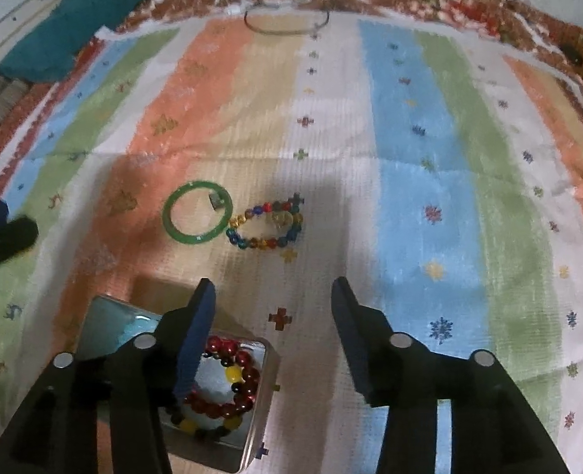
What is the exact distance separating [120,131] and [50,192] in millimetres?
140

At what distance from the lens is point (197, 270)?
0.840 ft

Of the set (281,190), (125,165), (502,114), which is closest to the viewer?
(281,190)

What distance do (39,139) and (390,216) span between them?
1.951 feet

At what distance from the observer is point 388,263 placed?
0.249 m

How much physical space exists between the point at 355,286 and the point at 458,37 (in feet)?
1.979

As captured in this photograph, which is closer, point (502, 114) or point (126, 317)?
point (126, 317)

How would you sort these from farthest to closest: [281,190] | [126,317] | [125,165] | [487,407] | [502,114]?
[502,114] → [125,165] → [281,190] → [126,317] → [487,407]

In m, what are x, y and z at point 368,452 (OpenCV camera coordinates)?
(0.062, 0.171, 0.177)

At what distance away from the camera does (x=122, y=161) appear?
0.314 m

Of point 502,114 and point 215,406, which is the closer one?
point 215,406

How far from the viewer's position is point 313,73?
37.3 centimetres

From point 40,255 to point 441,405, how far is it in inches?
17.93

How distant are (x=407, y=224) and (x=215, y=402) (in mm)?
232

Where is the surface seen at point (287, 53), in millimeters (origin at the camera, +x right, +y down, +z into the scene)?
(-4, -295, 402)

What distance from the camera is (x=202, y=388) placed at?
8.14 inches

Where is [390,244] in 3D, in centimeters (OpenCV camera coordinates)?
(9.0, 0.7, 25.6)

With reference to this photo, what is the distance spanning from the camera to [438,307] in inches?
8.95

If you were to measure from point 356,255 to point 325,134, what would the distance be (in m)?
0.148

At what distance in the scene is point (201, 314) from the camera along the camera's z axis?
0.100m

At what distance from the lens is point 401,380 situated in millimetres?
66

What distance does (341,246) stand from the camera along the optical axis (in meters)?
0.258

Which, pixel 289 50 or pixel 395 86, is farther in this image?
pixel 289 50
